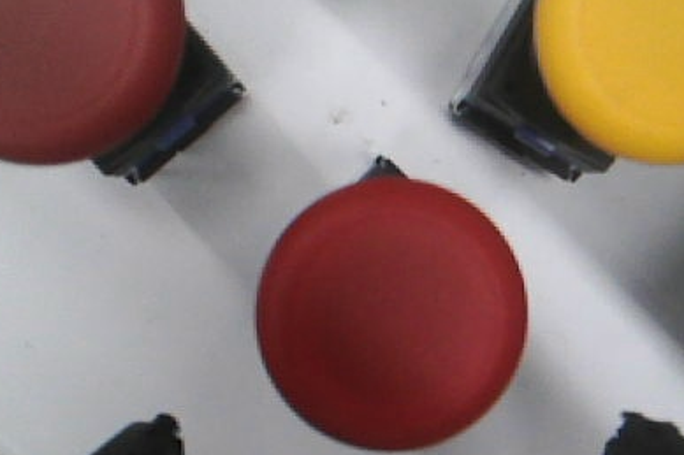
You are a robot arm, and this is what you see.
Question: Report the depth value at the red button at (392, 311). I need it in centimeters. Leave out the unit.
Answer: 11.8

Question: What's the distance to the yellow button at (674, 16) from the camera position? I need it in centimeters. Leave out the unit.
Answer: 11.6

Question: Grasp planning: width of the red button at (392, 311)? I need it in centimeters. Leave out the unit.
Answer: 3.7

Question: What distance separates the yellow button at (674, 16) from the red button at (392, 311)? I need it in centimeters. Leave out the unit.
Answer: 5.5

